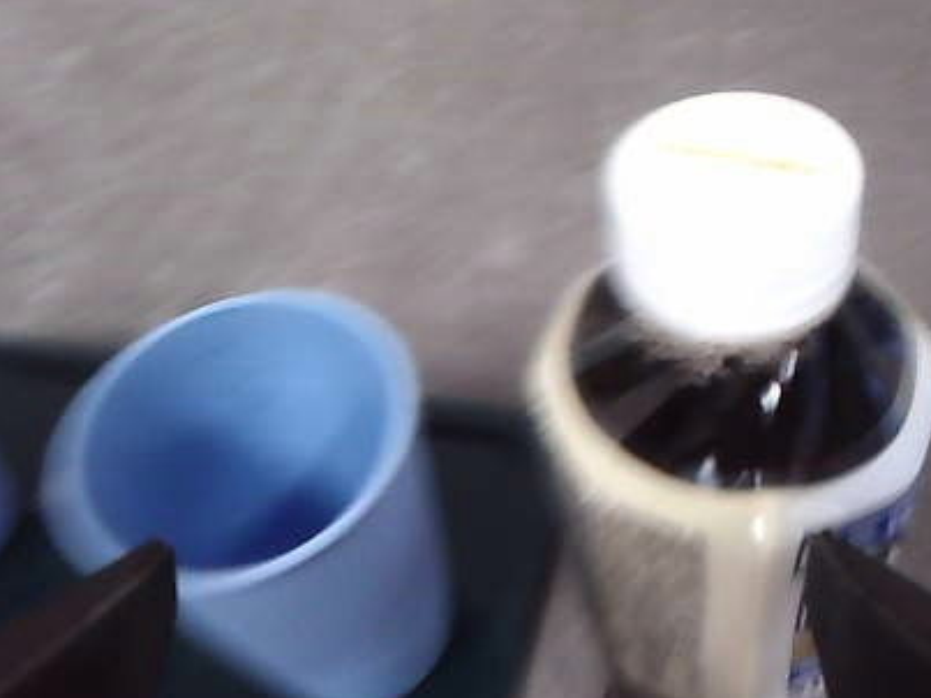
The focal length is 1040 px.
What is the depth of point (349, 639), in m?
0.254
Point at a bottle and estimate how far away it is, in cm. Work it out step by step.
Pixel: (735, 387)
Edge pixels: (536, 419), (909, 515)
Apparent size = √((909 − 536)² + (515 − 419)²) = 385 px
True size ≈ 5.5 cm
Depth = focal length × true size / apparent size = 1040 × 5.5 / 385 = 14.9 cm
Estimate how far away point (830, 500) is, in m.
0.141
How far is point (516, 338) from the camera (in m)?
0.384
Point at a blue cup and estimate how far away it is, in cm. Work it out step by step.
Pixel: (248, 437)
Edge pixels: (107, 365), (446, 581)
Apparent size = √((446 − 107)² + (581 − 365)²) = 402 px
True size ≈ 10.5 cm
Depth = focal length × true size / apparent size = 1040 × 10.5 / 402 = 27.2 cm
